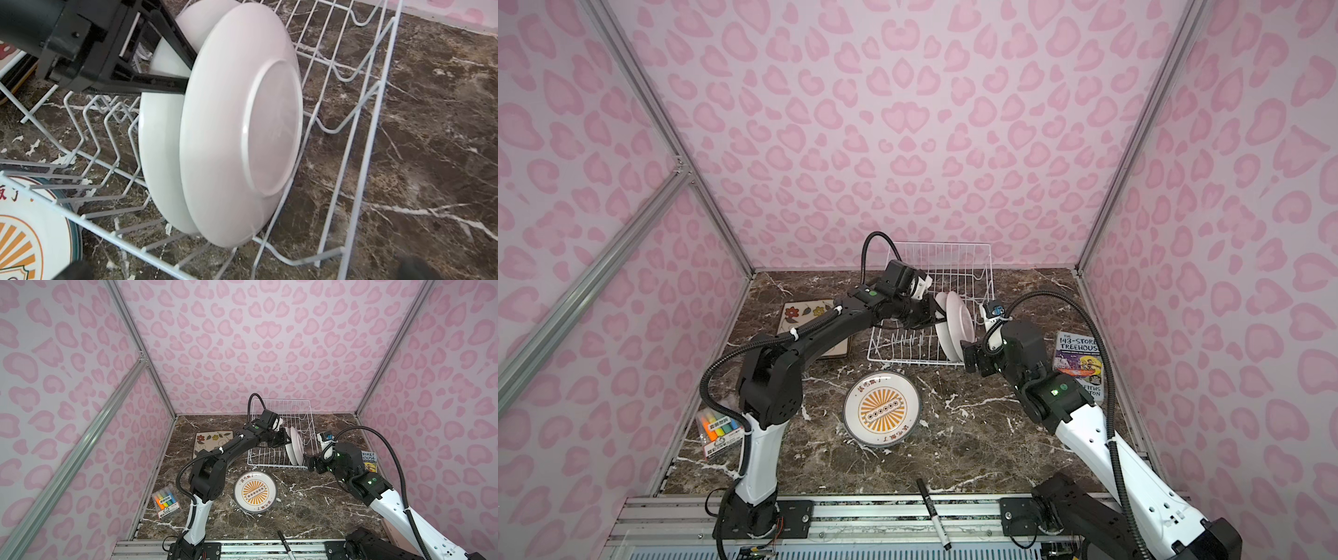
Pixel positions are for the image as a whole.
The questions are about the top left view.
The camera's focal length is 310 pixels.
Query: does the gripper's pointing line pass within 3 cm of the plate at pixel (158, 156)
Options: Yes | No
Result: No
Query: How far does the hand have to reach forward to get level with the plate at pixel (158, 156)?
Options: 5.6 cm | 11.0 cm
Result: 11.0 cm
